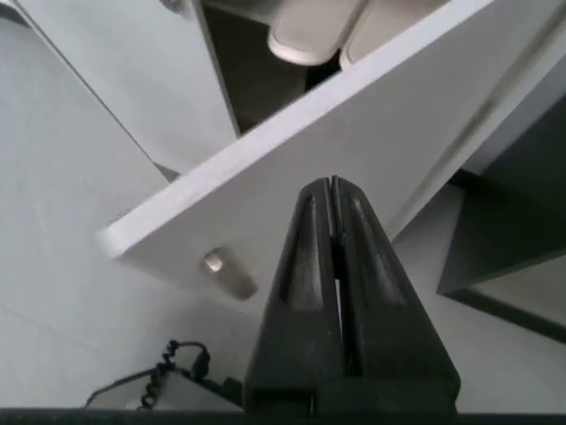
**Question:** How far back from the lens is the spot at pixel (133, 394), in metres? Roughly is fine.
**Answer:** 0.93m

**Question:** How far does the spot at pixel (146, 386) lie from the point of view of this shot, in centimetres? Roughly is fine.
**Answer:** 92cm

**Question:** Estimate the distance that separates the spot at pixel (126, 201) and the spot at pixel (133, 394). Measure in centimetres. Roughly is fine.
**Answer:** 48cm

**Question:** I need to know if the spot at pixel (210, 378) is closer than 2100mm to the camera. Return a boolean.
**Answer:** true

